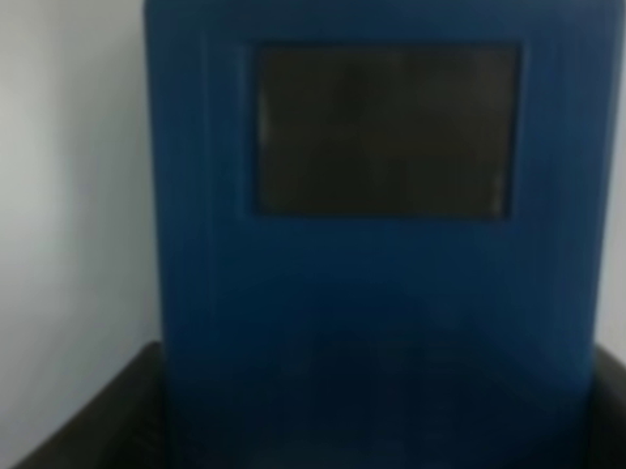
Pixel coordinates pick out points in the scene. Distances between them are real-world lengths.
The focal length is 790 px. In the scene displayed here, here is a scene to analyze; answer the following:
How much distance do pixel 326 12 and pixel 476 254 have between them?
3.7cm

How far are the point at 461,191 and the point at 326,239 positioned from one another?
0.062 feet

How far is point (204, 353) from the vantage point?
11.0cm

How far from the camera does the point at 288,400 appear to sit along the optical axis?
0.108m

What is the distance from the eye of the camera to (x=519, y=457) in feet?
0.358

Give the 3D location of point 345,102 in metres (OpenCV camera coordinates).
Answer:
(0.004, -0.017, 0.102)

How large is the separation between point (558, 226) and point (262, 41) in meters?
0.045

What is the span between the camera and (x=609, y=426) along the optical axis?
10.9cm

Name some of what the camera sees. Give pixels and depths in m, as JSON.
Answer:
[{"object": "white board", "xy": [4, 166], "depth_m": 0.157}, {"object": "eraser", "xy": [382, 233], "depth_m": 0.105}]

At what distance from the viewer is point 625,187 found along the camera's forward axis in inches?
6.34

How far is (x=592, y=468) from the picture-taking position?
11.3cm

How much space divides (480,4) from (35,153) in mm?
96

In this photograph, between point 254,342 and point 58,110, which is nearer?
point 254,342

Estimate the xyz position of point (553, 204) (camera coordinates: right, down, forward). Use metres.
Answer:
(0.031, -0.004, 0.103)

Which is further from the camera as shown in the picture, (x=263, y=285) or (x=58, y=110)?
(x=58, y=110)

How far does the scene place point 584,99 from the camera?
100 mm

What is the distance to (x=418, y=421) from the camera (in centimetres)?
10.8

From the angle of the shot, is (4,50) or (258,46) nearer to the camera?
(258,46)
